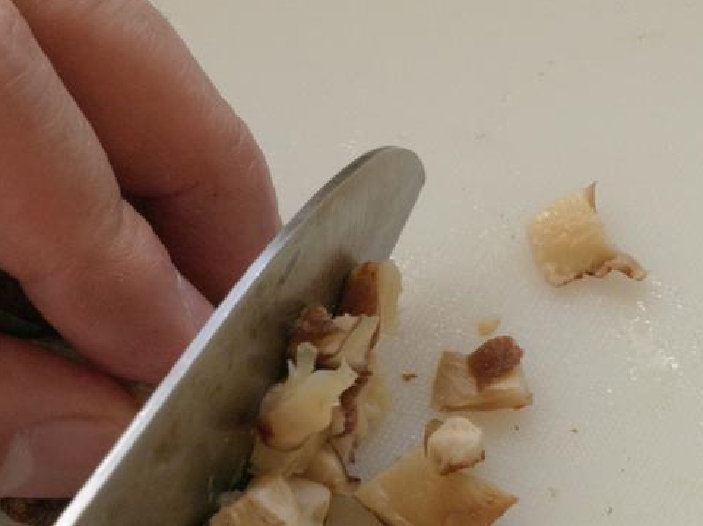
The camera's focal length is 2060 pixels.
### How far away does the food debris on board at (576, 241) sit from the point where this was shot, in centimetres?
Its depth is about 25.9 centimetres.

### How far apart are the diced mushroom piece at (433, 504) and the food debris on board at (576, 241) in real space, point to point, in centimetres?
Around 4.3 centimetres.

